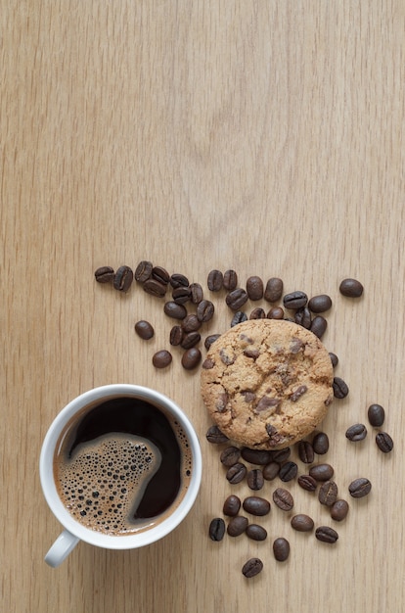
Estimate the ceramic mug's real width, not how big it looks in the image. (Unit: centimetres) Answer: 7.8 cm
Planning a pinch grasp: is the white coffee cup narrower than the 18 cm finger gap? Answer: Yes
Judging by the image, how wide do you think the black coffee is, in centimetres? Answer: 6.7 cm
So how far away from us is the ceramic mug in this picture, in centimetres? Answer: 54.2 cm
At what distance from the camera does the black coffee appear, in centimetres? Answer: 54.2 cm
